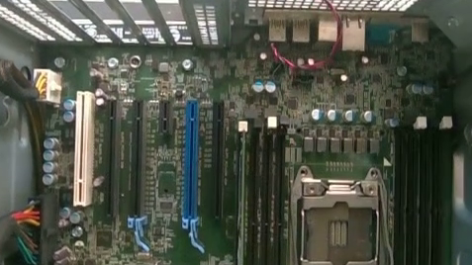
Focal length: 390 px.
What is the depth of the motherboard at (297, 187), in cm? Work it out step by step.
True span ≈ 29.8 cm
Edges: (58, 191), (439, 185)
Apparent span = √((439 - 58)² + (191 - 185)²) = 381 px
Distance from the camera = focal length × true span / apparent span = 390 × 29.8 / 381 = 30.5 cm
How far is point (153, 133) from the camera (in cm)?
30.6
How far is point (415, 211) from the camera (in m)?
0.306
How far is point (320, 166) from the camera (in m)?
0.308
